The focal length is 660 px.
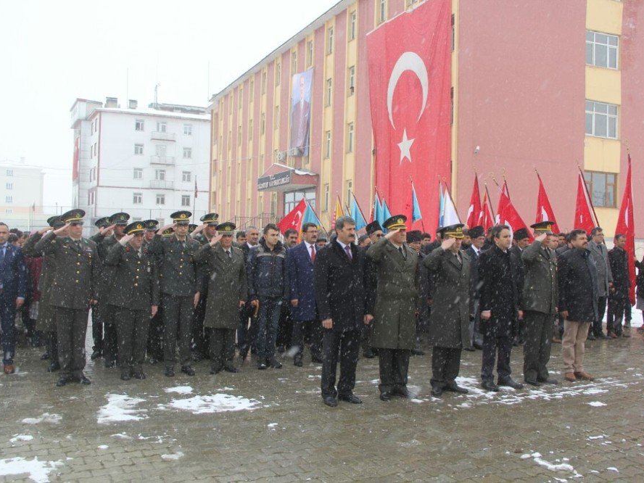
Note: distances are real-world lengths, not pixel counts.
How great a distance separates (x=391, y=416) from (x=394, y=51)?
17.5 metres

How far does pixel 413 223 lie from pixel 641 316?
6.74 meters

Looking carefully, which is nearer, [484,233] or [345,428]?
[345,428]

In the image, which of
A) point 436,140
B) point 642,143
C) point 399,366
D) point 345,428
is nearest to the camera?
point 345,428

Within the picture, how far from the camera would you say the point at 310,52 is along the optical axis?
1464 inches

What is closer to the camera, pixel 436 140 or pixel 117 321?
pixel 117 321

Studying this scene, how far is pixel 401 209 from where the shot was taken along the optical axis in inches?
810

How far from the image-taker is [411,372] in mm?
8932

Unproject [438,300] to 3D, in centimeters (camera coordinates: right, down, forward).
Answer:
(135, 68, 765)

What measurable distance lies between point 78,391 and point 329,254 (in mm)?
3240

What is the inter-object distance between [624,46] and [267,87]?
72.5 feet

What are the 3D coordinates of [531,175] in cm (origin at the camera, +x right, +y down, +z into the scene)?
(824, -258, 2591)

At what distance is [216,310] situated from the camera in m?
8.75

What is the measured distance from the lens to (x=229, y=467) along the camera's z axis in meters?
4.97

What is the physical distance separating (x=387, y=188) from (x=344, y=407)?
15043mm

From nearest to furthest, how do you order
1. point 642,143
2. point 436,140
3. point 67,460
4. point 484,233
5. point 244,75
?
point 67,460, point 484,233, point 436,140, point 642,143, point 244,75

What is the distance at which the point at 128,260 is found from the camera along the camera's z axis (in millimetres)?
8401

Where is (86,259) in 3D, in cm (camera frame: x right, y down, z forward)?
(-292, 23, 818)

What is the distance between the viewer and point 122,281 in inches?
329

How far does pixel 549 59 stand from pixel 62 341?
2374 cm

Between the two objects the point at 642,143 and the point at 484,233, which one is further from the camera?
the point at 642,143

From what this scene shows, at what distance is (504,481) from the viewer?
189 inches

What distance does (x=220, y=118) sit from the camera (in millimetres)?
52545
